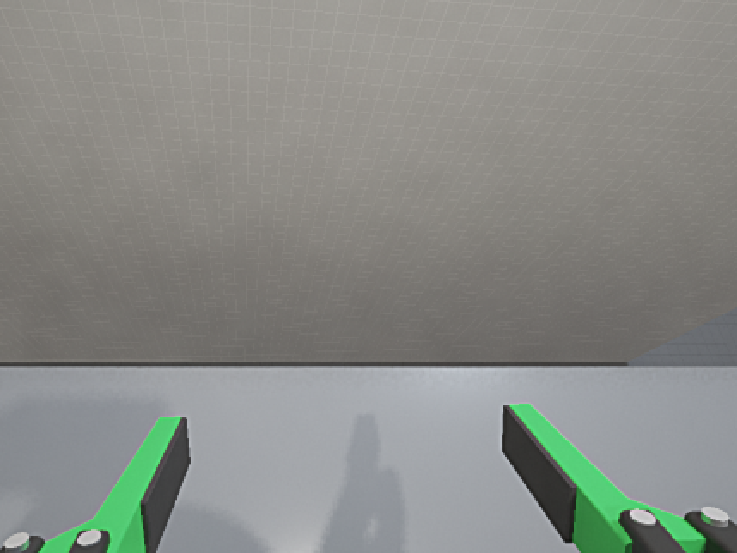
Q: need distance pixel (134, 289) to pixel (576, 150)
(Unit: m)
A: 0.567
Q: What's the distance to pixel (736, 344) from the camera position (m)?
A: 1.276
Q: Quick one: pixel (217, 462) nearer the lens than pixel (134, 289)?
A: Yes.
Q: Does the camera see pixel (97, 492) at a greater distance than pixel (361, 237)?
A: No.
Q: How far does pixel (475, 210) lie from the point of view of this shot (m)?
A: 0.610
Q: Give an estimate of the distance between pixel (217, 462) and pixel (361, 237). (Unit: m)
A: 0.383
